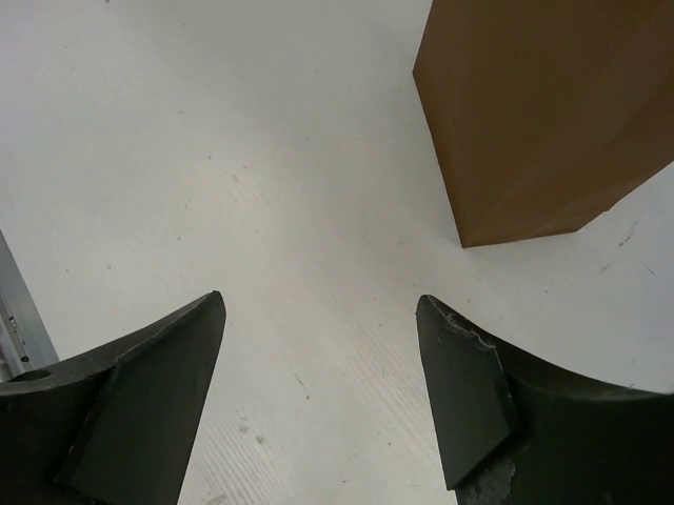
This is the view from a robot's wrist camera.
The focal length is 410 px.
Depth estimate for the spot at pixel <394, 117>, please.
42.8 cm
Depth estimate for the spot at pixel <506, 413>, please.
7.2 cm
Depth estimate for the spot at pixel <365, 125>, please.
42.4 cm
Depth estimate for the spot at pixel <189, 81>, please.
44.5 cm
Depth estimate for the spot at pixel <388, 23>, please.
47.4 cm
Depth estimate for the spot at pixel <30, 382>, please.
7.0 cm
